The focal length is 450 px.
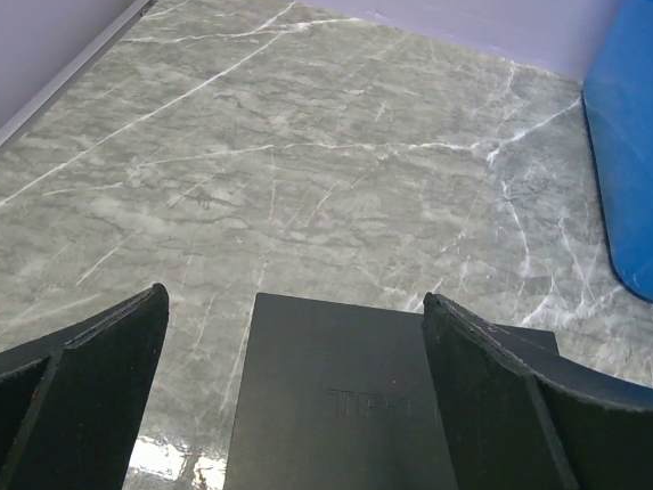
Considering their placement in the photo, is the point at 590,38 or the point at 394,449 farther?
the point at 590,38

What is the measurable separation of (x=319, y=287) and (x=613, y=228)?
0.675 ft

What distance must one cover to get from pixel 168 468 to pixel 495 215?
0.256 m

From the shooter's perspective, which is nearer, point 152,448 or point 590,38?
point 152,448

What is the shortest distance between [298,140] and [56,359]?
10.49 inches

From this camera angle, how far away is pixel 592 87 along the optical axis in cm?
39.7

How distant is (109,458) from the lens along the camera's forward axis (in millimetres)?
107

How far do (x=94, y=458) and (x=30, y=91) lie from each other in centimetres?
35.1

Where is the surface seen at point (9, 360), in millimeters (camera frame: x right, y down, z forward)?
(-61, 22, 83)

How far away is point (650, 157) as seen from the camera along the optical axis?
0.273m

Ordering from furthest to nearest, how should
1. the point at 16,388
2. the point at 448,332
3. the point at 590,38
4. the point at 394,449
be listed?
the point at 590,38 > the point at 394,449 > the point at 448,332 > the point at 16,388

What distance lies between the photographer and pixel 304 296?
0.256 metres

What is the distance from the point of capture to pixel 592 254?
0.310 metres

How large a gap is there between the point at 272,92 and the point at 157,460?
0.274m

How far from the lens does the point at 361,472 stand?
7.24 inches

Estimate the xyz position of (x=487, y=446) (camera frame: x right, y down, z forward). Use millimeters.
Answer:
(35, 43, 96)

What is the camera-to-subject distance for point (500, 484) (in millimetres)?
89

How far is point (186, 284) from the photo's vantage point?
9.76 inches

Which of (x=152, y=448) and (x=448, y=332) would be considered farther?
(x=152, y=448)

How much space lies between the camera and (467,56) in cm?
43.5

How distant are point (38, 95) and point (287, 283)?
0.257m

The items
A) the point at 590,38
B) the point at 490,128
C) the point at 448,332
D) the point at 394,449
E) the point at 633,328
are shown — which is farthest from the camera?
the point at 590,38

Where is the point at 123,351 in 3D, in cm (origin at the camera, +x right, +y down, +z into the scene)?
(-5.3, 2.8, 11.3)
